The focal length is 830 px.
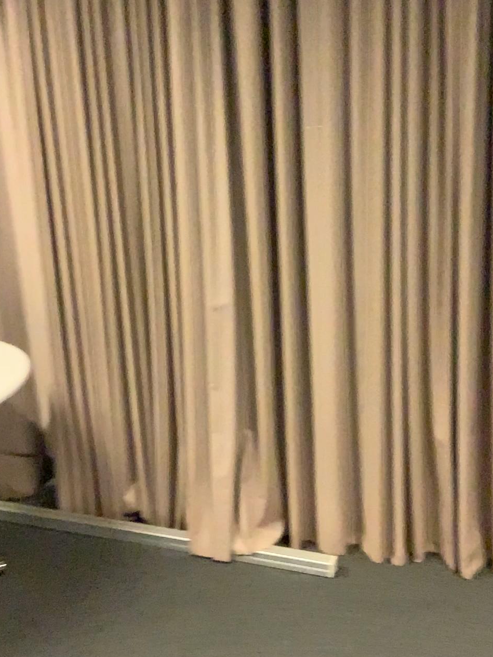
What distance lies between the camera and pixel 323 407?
104 inches

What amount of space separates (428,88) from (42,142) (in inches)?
49.2

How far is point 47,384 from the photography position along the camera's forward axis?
300 cm

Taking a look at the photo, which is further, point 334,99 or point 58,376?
point 58,376

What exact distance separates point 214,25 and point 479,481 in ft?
5.29

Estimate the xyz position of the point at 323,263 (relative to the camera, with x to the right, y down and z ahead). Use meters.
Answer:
(0.24, -0.20, 2.52)

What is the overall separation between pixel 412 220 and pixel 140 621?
1.42 metres

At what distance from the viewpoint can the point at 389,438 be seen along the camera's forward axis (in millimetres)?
2666

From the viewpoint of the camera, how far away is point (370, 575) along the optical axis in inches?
104

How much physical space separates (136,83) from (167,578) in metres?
1.55

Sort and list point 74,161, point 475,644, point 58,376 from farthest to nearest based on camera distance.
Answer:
point 58,376
point 74,161
point 475,644

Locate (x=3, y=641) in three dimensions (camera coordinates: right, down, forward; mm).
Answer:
(-689, 888, 2422)

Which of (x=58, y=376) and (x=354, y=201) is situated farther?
(x=58, y=376)

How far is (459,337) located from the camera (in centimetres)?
247

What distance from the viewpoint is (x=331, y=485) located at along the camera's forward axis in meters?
2.71

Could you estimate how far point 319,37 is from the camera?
231 centimetres

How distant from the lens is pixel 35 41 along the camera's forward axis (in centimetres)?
261

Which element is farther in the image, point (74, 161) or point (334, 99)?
point (74, 161)

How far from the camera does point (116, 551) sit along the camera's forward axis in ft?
9.25

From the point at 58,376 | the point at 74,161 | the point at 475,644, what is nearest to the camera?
the point at 475,644

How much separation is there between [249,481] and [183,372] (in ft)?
1.42

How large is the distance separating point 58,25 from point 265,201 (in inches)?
33.4

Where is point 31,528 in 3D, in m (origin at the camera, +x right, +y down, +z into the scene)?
(-0.76, 0.71, 3.00)
